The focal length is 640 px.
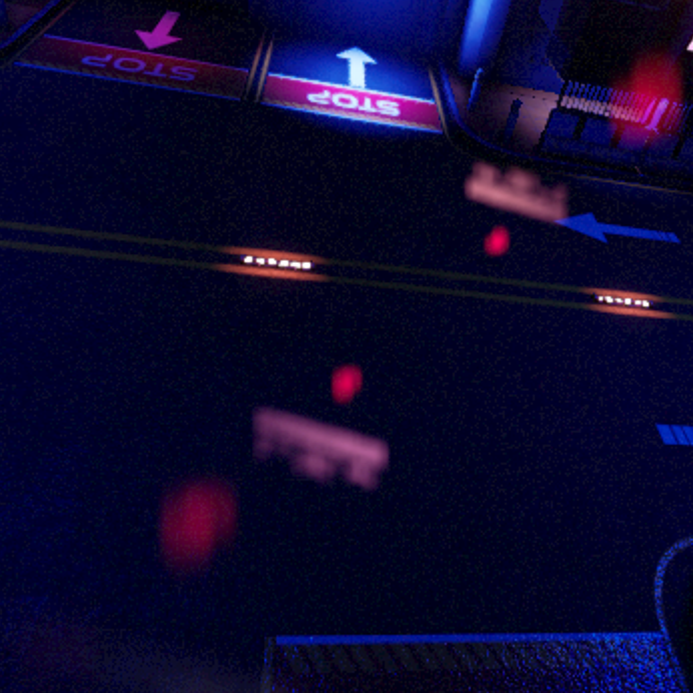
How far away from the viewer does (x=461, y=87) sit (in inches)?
673

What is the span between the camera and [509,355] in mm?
9808

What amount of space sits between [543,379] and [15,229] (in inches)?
330

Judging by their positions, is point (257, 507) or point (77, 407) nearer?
point (257, 507)

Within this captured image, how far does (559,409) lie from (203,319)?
5318mm

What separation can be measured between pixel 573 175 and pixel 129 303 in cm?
1053

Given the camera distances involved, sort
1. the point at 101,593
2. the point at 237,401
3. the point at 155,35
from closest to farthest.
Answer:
1. the point at 101,593
2. the point at 237,401
3. the point at 155,35

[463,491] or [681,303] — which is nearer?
[463,491]

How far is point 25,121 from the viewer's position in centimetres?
1277

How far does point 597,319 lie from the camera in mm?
10747

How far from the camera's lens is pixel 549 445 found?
28.3 ft

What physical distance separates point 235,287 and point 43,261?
8.97 ft

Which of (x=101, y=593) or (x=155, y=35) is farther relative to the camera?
(x=155, y=35)

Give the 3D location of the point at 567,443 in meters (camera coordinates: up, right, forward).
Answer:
(-1.34, 3.10, 8.67)

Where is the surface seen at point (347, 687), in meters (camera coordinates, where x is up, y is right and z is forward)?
(-3.17, 0.06, 6.28)

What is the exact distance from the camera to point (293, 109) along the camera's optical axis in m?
14.9

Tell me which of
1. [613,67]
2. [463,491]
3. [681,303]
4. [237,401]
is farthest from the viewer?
[681,303]

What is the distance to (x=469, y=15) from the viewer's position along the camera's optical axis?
16.9 m

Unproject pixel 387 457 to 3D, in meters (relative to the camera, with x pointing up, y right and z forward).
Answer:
(-1.37, 0.57, 8.18)

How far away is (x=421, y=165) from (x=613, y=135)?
16.4 ft

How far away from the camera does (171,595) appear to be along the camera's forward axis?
675 cm

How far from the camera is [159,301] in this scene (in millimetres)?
9708

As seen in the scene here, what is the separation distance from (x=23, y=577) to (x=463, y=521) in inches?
178
